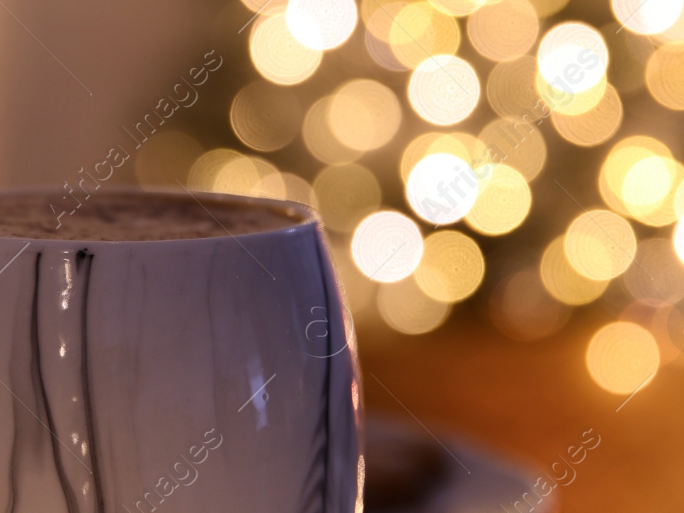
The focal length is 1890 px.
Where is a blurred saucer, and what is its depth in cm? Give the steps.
Pixel: (440, 494)
Edges: (365, 489), (553, 503)
Size in pixels = sqrt((553 - 365)^2 + (503 - 489)^2) = 189 px
True size ≈ 5.1 cm
Depth = focal length * true size / size in pixels = 1890 * 5.1 / 189 = 51.0 cm
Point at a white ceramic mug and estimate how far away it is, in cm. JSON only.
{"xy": [64, 499], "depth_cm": 33.3}
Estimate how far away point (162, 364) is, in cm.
33.5
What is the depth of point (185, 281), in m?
0.339
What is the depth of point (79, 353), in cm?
33.5
